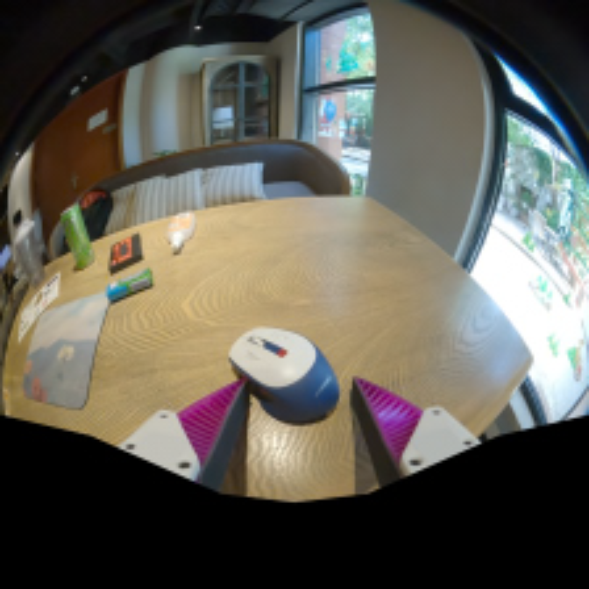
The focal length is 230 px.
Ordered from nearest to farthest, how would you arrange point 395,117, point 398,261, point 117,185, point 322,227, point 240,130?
point 398,261, point 322,227, point 395,117, point 117,185, point 240,130

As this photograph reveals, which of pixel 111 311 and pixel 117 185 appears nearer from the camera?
pixel 111 311

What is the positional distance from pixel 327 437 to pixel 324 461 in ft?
0.073

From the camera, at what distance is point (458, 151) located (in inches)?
22.53

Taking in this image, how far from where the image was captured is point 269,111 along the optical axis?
1978mm

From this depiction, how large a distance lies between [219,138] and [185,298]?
2432 mm

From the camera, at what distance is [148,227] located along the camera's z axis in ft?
1.541

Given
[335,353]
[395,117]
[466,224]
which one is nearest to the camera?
[335,353]

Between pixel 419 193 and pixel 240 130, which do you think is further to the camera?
pixel 240 130

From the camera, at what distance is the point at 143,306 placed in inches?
10.65

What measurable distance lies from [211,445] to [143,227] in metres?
0.577

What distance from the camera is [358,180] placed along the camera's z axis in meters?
1.632

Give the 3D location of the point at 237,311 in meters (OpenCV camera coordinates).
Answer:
(-0.068, 0.021, 0.270)

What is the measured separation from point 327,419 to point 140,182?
151.2 cm

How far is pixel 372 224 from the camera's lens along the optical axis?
468 millimetres

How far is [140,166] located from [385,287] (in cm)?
159.4

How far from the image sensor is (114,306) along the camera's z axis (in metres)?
0.268

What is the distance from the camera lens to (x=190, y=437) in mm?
80

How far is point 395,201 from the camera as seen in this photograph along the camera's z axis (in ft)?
3.331

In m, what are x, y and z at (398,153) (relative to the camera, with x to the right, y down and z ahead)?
(0.502, -0.679, 0.877)

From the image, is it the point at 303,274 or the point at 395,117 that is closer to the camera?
the point at 303,274

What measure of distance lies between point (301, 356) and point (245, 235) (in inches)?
11.79

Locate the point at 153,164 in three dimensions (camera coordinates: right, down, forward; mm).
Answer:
(-905, -831, 1083)
